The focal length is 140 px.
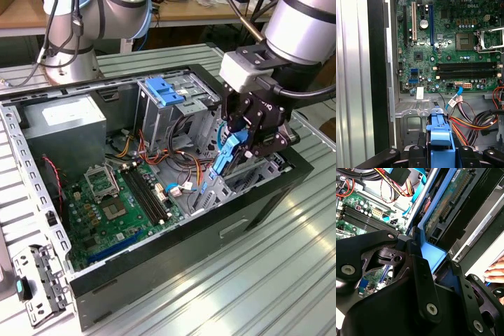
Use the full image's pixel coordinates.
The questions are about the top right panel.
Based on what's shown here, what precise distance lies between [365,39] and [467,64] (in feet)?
0.840

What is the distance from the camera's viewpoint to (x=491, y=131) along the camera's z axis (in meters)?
0.331

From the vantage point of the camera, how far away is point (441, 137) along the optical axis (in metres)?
0.120

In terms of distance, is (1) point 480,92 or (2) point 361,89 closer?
(1) point 480,92

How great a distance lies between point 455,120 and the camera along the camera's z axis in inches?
10.84

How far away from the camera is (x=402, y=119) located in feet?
1.137

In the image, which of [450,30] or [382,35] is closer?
[382,35]

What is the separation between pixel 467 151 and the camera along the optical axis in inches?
4.21

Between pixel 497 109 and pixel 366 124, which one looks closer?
pixel 497 109

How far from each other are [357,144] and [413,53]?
268 mm

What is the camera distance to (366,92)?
353mm

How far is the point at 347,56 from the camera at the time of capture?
354mm

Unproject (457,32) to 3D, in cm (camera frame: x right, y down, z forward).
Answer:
(8.9, -12.2, 32.1)

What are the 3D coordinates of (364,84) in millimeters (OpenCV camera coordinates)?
(-137, 2, 353)

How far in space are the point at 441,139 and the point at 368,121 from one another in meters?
0.283

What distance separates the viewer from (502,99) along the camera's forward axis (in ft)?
0.993

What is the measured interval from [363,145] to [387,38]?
0.969ft
